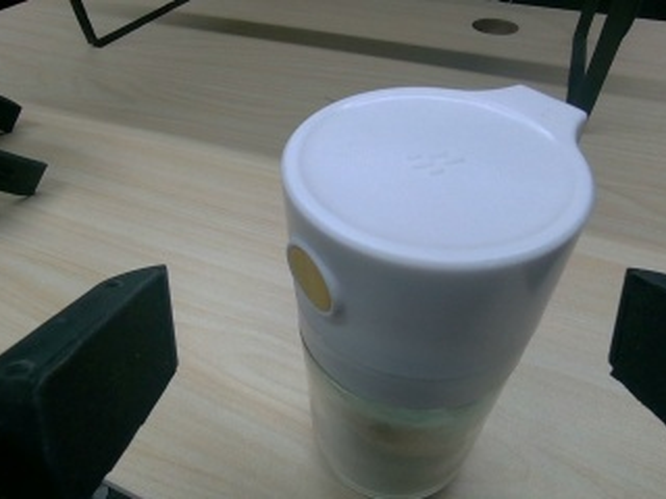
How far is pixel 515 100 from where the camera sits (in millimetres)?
112

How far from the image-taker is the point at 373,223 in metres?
0.08

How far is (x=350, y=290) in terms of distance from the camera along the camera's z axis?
0.09m

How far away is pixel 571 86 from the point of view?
40.0 centimetres

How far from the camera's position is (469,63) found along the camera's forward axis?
0.46m

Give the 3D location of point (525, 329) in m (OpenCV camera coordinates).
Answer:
(0.043, 0.018, 0.100)

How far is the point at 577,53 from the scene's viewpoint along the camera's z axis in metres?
0.45

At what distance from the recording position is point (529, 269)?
3.11 inches

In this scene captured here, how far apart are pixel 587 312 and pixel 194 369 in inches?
8.15

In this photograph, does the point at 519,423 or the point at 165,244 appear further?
the point at 165,244

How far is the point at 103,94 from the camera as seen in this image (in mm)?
423

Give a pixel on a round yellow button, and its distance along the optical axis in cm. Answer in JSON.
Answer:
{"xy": [311, 277], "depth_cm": 9.4}

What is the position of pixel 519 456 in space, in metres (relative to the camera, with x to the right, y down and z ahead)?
(0.079, 0.088, 0.189)

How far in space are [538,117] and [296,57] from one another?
16.24 inches

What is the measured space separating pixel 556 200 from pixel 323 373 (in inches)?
2.84

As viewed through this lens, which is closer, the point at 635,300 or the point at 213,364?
the point at 635,300

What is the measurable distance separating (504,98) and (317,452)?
0.514 ft
